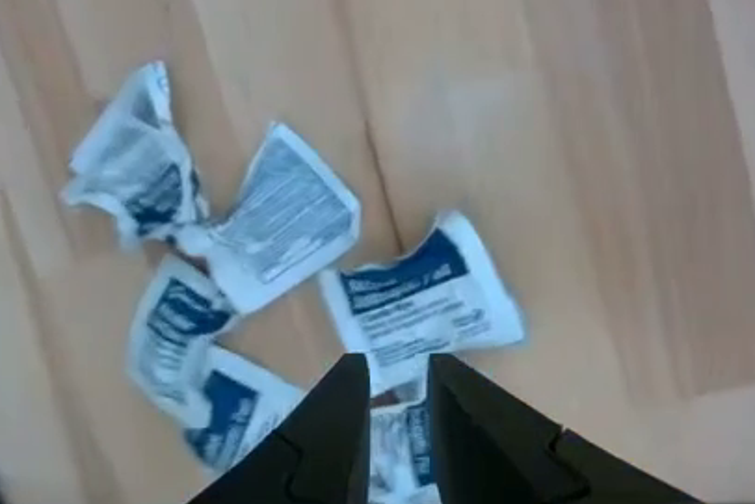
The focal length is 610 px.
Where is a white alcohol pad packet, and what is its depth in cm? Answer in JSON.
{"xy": [253, 398], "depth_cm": 19.9}
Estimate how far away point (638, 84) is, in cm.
16.0
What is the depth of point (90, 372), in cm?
21.6
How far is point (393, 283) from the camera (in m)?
0.17
